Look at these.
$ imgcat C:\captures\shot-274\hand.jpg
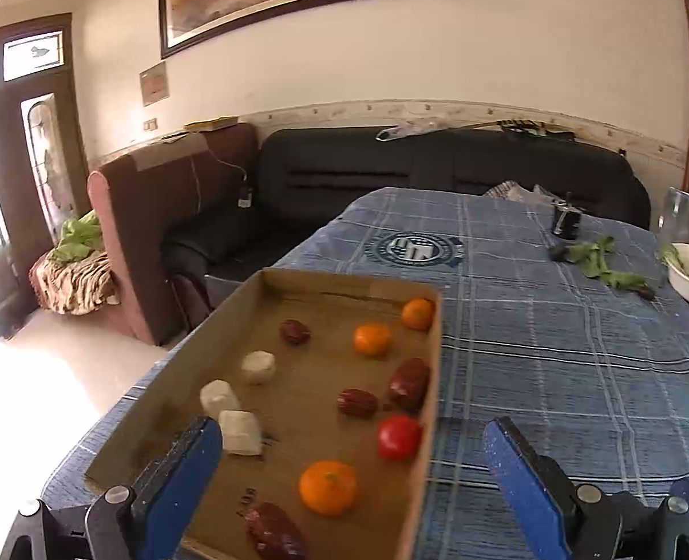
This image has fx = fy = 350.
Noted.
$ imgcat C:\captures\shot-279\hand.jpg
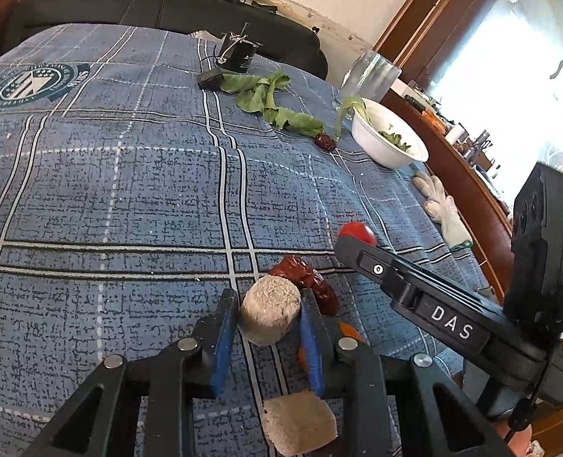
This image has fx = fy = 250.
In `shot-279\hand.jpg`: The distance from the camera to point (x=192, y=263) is 12.8 cm.
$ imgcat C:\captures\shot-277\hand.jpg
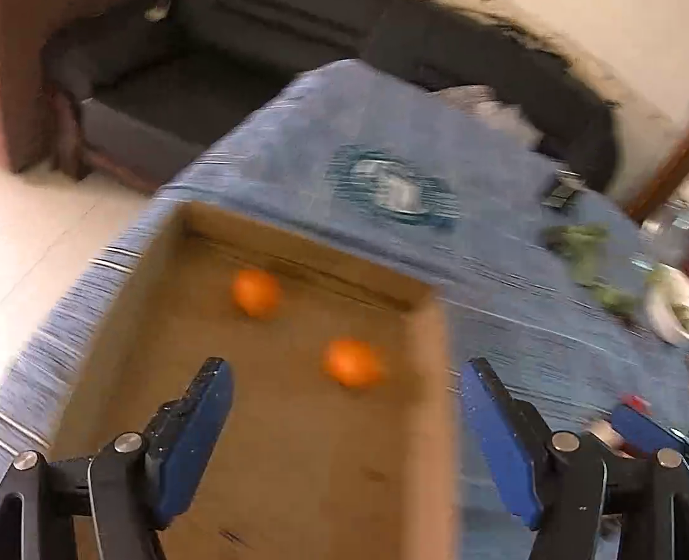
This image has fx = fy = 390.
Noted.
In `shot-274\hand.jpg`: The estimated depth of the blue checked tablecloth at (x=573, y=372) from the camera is 28.2 cm.
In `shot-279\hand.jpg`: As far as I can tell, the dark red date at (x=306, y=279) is 12.9 cm from the camera.
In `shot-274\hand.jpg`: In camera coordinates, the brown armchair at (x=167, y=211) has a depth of 142.0 cm.
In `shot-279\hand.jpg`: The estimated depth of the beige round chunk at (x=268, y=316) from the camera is 10.3 cm.
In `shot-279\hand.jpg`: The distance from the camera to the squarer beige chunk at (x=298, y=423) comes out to 7.7 cm.
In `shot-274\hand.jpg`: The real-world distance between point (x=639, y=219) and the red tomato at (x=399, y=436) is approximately 153.1 cm.
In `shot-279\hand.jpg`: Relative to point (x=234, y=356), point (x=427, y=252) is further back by 16.5 cm.
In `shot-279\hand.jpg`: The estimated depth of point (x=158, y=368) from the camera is 6.0 cm.
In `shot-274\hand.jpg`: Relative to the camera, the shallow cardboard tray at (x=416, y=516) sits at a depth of 15.0 cm.
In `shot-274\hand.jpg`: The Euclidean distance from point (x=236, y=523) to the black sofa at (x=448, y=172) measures 144.1 cm.
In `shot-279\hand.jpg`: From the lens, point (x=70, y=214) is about 10.4 cm away.
